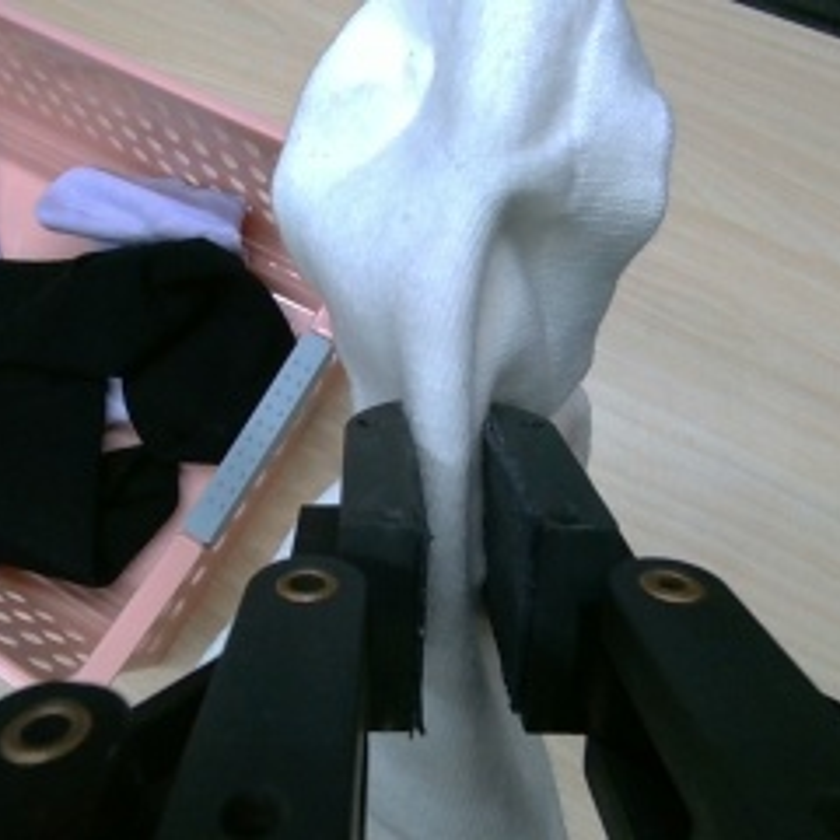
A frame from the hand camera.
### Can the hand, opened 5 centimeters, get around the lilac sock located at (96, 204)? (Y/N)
Y.

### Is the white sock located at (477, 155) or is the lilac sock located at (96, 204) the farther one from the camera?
The lilac sock.

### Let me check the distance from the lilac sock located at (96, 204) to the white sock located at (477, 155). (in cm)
30.0 centimeters.

